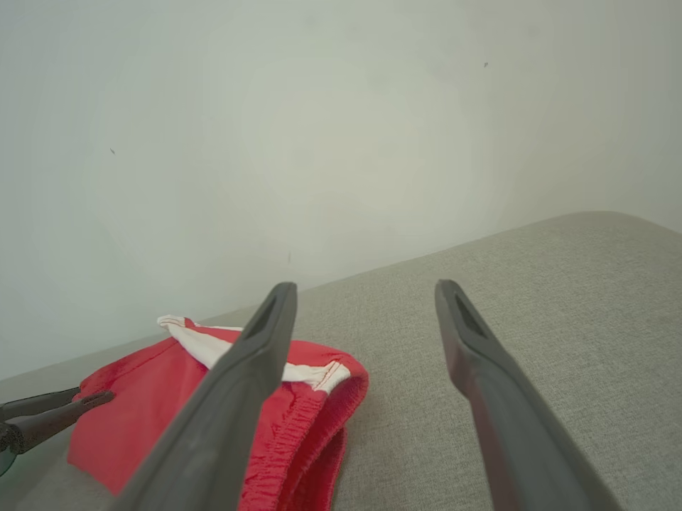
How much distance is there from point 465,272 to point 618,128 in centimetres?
40.9

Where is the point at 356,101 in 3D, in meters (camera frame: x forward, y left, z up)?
(0.519, -0.024, 0.230)

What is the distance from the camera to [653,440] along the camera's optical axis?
16.6cm

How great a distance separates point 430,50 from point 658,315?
1.446 ft

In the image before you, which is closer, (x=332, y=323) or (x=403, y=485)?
(x=403, y=485)

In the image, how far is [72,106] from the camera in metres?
0.536

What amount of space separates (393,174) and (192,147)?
311 mm

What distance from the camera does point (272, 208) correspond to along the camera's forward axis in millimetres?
583

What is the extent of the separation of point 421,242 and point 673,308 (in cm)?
38.2

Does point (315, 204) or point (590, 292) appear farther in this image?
point (315, 204)

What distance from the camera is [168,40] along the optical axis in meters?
0.500

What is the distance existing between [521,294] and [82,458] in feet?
1.261

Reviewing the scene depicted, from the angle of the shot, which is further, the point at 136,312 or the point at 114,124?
the point at 136,312

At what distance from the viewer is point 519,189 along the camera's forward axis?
0.556 metres

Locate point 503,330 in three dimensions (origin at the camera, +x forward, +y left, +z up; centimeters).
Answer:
(27.2, -13.2, -6.1)

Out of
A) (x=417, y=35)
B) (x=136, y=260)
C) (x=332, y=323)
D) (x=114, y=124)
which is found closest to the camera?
(x=332, y=323)

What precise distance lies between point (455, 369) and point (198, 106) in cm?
56.0

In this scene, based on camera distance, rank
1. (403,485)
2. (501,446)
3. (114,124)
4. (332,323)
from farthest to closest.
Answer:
(114,124)
(332,323)
(403,485)
(501,446)

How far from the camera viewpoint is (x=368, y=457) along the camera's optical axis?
0.706 ft

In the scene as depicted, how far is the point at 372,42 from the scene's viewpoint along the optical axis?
0.489 metres

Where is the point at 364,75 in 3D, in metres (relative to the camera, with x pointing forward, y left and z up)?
(0.506, -0.035, 0.263)

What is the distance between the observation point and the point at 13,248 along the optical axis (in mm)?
622

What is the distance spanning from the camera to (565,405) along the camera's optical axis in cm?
20.1
